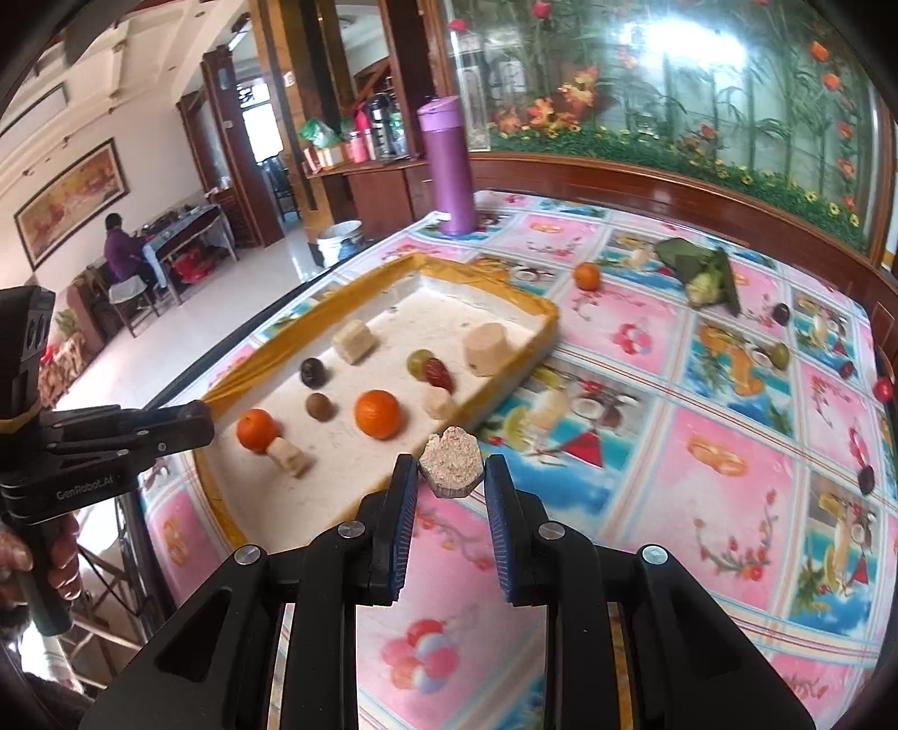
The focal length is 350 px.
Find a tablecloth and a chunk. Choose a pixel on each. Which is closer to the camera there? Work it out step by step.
Tablecloth: at (646, 483), depth ≈ 18.9 cm
Chunk: at (452, 464), depth ≈ 11.8 cm
Depths: 11.8 < 18.9
Closer: chunk
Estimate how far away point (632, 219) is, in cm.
44.1
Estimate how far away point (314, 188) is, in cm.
190.6
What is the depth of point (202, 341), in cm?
204.6
